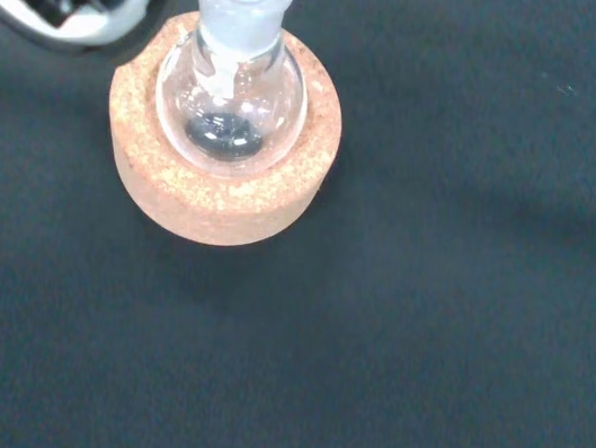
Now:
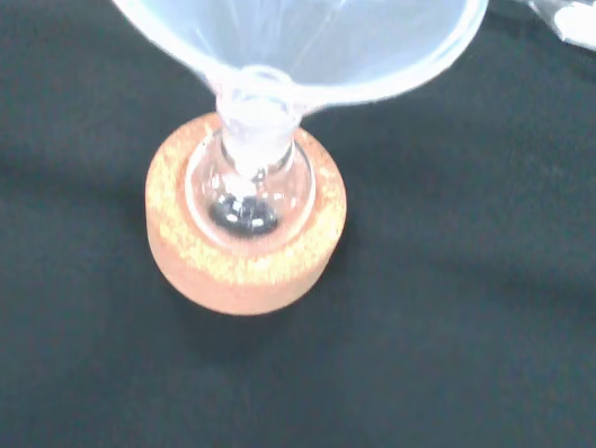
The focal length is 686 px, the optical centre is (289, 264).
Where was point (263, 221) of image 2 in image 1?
[246, 141]
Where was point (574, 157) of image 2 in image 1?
[590, 74]
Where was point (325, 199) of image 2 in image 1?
[317, 116]
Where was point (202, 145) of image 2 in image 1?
[175, 48]
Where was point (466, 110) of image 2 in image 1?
[475, 18]
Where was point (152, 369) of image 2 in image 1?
[122, 306]
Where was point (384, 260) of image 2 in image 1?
[381, 186]
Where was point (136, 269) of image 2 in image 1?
[103, 193]
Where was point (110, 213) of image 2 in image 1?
[72, 129]
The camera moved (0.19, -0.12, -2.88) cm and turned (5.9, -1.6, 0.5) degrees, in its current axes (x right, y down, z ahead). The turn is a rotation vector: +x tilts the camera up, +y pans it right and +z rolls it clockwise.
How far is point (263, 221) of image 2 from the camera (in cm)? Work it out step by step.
Same point in image 1: (246, 141)
Lens distortion: small
With the camera's turn undone = (246, 141) rotated by (-5.9, 1.6, -0.5) degrees = (265, 213)
Parallax in y = 213 - 221 = -8 px, too small to triangulate
Depth ≈ 25.9 cm
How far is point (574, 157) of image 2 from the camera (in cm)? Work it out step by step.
Same point in image 1: (590, 74)
Lens distortion: small
With the camera's turn undone = (590, 74) rotated by (-5.9, 1.6, -0.5) degrees = (605, 144)
Parallax in x = 605 - 574 = 31 px
Pixels from centre = 605 - 289 = 316 px
Depth = (focal length * move right - pixels from centre * move ahead) / parallax = (686 * 0.19 - 316 * (-2.88)) / 31 = (130.34 - (-910.08)) / 31 = 1040.42 / 31 = 33.6 cm
